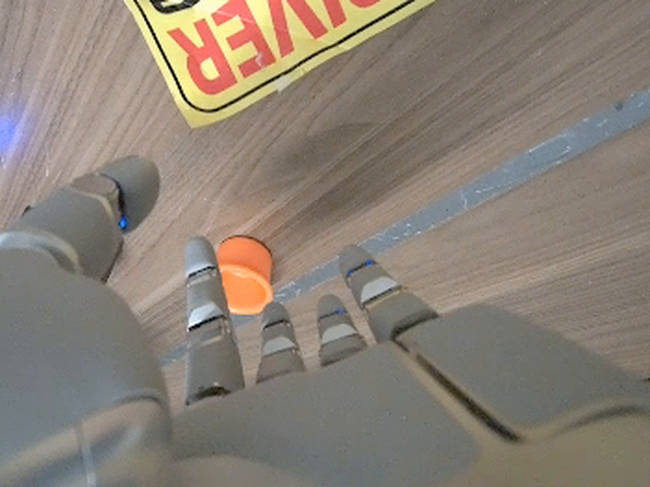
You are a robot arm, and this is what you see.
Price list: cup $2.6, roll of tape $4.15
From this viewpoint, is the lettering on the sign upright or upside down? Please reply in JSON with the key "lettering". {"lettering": "upside down"}
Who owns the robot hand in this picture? I can't tell from the photo who owns it.
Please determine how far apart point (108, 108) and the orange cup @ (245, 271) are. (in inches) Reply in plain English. From point (108, 108) to the orange cup @ (245, 271) it is 5.7 inches.
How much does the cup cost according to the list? The cup costs $2.6.
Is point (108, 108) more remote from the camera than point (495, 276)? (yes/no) No.
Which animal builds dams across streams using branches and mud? Beavers build dams out of branches and mud.
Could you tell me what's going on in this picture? A grey robotic hand reaches over a wood-grain surface near a small orange cup, with a strip of grey tape and part of a yellow sign with red letters also in view.
